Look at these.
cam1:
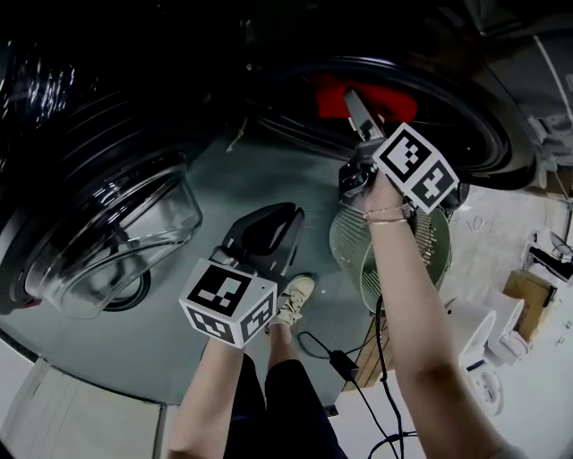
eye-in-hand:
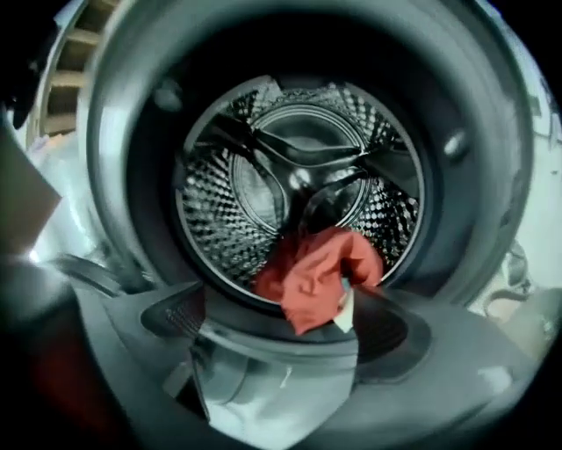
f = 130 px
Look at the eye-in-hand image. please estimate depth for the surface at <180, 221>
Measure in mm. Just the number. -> 185
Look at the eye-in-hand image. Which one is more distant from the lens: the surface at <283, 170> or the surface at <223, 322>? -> surface at <283, 170>
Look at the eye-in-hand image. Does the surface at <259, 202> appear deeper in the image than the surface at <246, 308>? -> yes
